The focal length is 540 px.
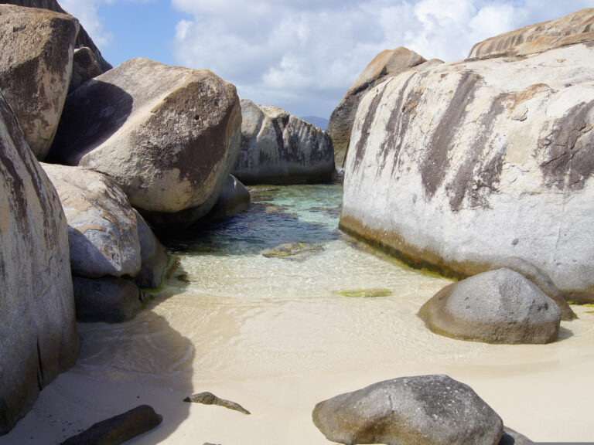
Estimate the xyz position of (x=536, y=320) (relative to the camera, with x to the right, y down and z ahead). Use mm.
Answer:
(1769, 723, 3992)

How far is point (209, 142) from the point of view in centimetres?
677

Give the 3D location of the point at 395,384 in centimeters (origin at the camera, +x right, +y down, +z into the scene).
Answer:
(50, 82, 274)

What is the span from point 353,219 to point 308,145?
9.13 m

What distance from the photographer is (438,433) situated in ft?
8.16

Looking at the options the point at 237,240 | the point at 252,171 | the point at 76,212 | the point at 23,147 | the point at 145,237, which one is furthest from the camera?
the point at 252,171

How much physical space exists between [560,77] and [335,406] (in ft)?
14.3

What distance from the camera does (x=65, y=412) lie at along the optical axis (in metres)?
2.83

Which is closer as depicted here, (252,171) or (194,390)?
(194,390)

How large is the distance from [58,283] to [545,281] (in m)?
3.91

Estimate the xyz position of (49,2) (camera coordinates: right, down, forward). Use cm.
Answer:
(-696, -619, 1520)

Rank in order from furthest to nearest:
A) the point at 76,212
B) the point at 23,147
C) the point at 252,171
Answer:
the point at 252,171
the point at 76,212
the point at 23,147

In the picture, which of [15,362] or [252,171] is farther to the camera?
[252,171]

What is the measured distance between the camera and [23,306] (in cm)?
280

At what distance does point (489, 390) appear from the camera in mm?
3174

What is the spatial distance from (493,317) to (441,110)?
115 inches

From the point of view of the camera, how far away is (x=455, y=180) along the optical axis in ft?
18.7

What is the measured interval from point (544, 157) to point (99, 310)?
165 inches

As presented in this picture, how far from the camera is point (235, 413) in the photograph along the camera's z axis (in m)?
2.95

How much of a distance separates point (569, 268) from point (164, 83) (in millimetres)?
5300

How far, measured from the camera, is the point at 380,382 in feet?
9.27

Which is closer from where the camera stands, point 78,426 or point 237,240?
point 78,426

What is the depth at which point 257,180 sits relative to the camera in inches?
620
